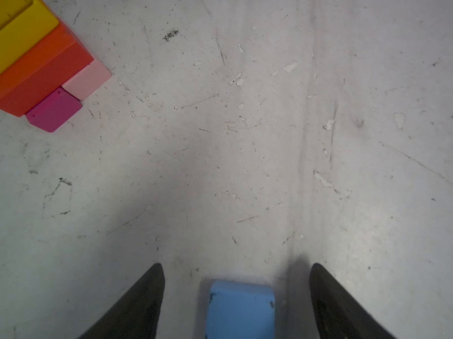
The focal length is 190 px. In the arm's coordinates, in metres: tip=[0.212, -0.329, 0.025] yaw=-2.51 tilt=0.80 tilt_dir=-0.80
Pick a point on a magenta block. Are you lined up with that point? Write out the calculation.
Magenta block: at (54, 113)
Going straight down, the gripper lands at: (239, 274)
Error right in the picture: about -0.127 m
Error up in the picture: about 0.094 m
Picture right, in the arm's axes = (cos(yaw), sin(yaw)) = (cos(-2.51), sin(-2.51)) = (-0.807, -0.590)
Picture up, in the arm's axes = (-sin(yaw), cos(yaw)) = (0.590, -0.807)
Move = error right * picture right + error up * picture up = -0.127 * (-0.807, -0.590) + 0.094 * (0.590, -0.807) = (0.158, -0.001) m
Goal = tip + move = (0.212, -0.329) + (0.158, -0.001) = (0.370, -0.330) m
Distance to move = sqrt(0.158^2 + (-0.001)^2) = 0.158 m
Lined up (within 0.02 m)? 0.158 >= 0.02, so no
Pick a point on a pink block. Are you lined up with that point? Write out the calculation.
Pink block: at (88, 79)
Going straight down, the gripper lands at: (239, 274)
Error right in the picture: about -0.106 m
Error up in the picture: about 0.119 m
Picture right, in the arm's axes = (cos(yaw), sin(yaw)) = (cos(-2.51), sin(-2.51)) = (-0.807, -0.590)
Picture up, in the arm's axes = (-sin(yaw), cos(yaw)) = (0.590, -0.807)
Move = error right * picture right + error up * picture up = -0.106 * (-0.807, -0.590) + 0.119 * (0.590, -0.807) = (0.156, -0.033) m
Goal = tip + move = (0.212, -0.329) + (0.156, -0.033) = (0.368, -0.362) m
Distance to move = sqrt(0.156^2 + (-0.033)^2) = 0.159 m
Lined up (within 0.02 m)? 0.159 >= 0.02, so no
